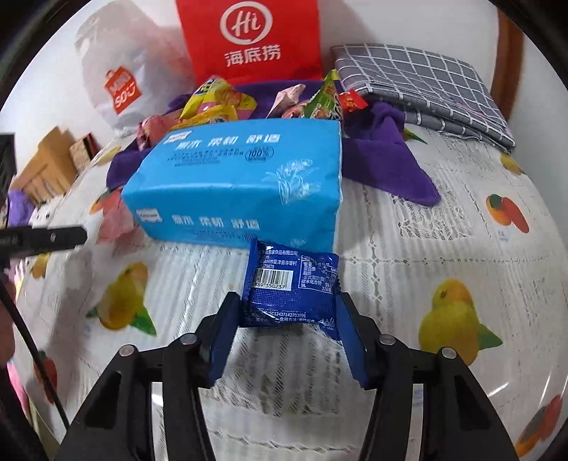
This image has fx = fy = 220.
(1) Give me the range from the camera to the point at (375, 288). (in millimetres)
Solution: Close to 129 mm.
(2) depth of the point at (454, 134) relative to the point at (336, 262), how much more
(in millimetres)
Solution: Estimated 101 mm.
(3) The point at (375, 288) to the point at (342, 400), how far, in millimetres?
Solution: Estimated: 71 mm.
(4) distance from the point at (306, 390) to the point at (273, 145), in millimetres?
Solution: About 139 mm.
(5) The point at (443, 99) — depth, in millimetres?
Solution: Looks like 219 mm.
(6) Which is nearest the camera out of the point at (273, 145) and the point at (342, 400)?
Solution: Going with the point at (342, 400).
